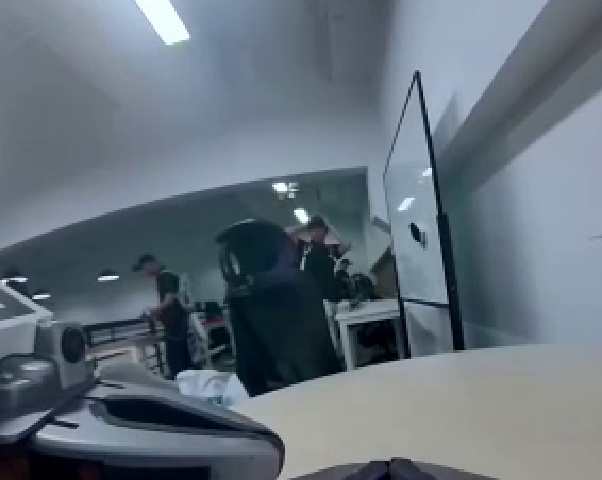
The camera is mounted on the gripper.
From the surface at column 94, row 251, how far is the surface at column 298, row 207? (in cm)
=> approx. 274.3 cm
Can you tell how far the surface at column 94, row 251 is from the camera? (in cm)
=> approx. 411.9 cm
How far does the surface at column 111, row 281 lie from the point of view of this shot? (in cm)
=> approx. 405.7 cm
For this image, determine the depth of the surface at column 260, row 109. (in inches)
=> approx. 124.8 in
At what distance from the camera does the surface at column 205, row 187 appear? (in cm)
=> approx. 316.9 cm
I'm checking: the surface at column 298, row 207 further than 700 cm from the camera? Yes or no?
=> no
